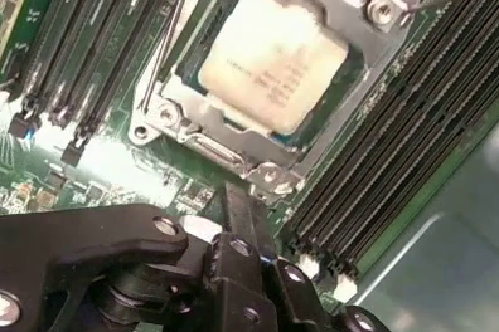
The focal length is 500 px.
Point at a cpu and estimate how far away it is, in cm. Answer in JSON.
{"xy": [274, 57], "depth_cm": 17.8}
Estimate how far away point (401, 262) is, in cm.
21.7
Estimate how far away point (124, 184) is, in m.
0.208
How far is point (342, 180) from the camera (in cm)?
20.8
